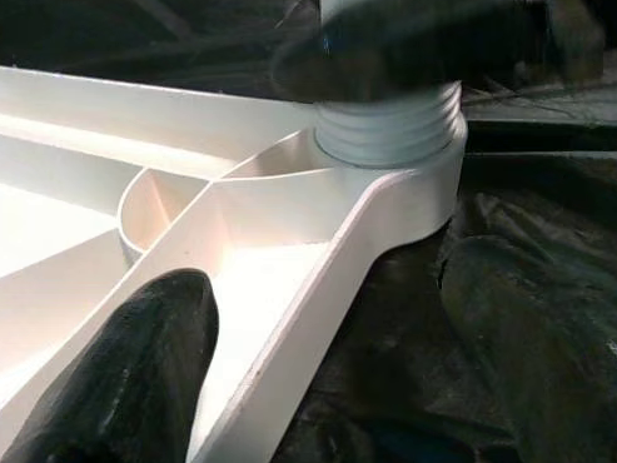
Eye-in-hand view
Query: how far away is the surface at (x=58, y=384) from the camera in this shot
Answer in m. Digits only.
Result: 0.066
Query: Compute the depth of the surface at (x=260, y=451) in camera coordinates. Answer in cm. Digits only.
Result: 12.3
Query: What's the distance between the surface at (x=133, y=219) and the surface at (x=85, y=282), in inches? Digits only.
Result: 1.0
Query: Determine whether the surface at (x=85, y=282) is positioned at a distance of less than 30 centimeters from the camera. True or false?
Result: true
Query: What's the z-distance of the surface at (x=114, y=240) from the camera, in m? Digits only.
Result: 0.170
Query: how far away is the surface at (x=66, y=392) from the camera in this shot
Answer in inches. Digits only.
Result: 2.4
